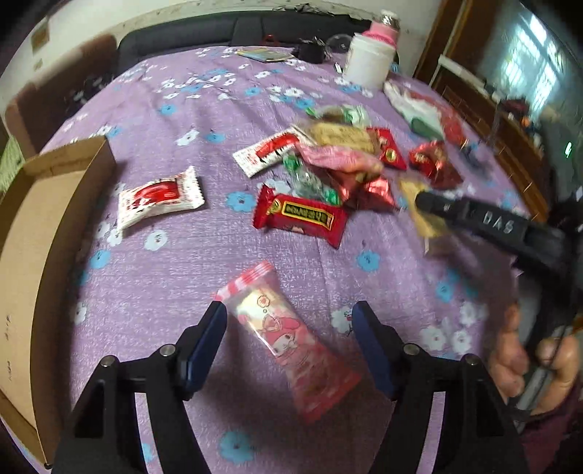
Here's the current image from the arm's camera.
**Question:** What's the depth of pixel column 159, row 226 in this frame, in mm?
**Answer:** 151 millimeters

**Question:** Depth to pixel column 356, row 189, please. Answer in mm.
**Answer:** 162 millimeters

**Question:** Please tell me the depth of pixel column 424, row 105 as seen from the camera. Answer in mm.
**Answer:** 288 millimeters

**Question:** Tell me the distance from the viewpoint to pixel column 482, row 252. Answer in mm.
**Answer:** 183 millimeters

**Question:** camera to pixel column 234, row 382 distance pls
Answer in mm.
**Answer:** 110 millimeters

